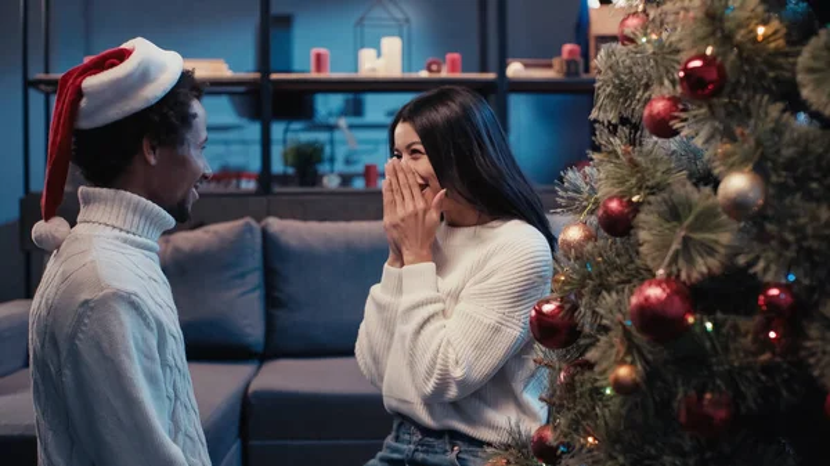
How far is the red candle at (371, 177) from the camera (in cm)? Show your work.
Edge pixels: (371, 163), (371, 188)
True size ≈ 10.9 cm
Size in pixels = 188 - 163 = 25 px
Focal length ≈ 880 px
Depth = focal length * true size / size in pixels = 880 * 10.9 / 25 = 383.7 cm
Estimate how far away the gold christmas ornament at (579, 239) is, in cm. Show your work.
Edge pixels: (558, 247), (593, 230)
True size ≈ 4.3 cm
Size in pixels = sqrt((593 - 558)^2 + (247 - 230)^2) = 39 px
Depth = focal length * true size / size in pixels = 880 * 4.3 / 39 = 97.0 cm
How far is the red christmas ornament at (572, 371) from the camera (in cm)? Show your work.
Edge pixels: (557, 383), (593, 363)
True size ≈ 4.3 cm
Size in pixels = sqrt((593 - 557)^2 + (383 - 363)^2) = 41 px
Depth = focal length * true size / size in pixels = 880 * 4.3 / 41 = 92.3 cm
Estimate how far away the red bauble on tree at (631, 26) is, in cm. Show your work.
Edge pixels: (641, 11), (621, 44)
True size ≈ 4.1 cm
Size in pixels = sqrt((641 - 621)^2 + (44 - 11)^2) = 39 px
Depth = focal length * true size / size in pixels = 880 * 4.1 / 39 = 92.5 cm
